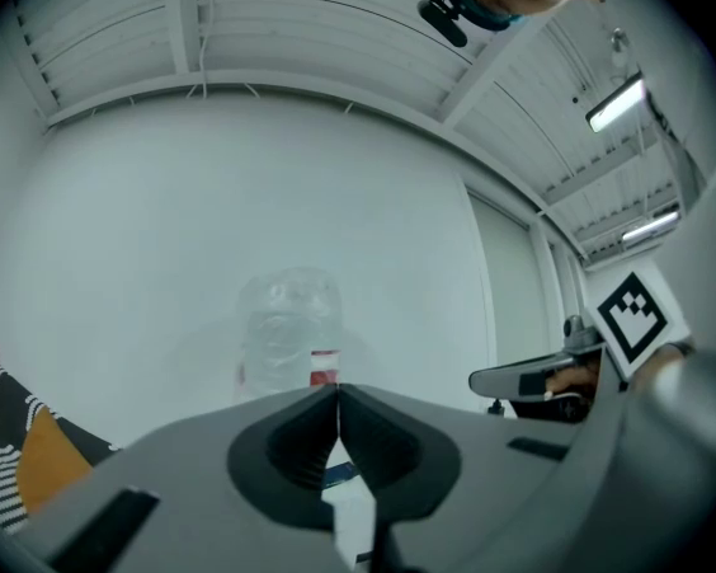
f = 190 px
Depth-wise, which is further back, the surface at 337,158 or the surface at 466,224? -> the surface at 466,224
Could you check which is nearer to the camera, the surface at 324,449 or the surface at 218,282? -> the surface at 324,449
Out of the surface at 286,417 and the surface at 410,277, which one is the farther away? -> the surface at 410,277
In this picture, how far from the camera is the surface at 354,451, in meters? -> 0.086 m
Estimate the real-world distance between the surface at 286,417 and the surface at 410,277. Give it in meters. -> 0.857 m
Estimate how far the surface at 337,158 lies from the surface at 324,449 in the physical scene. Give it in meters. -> 1.168 m
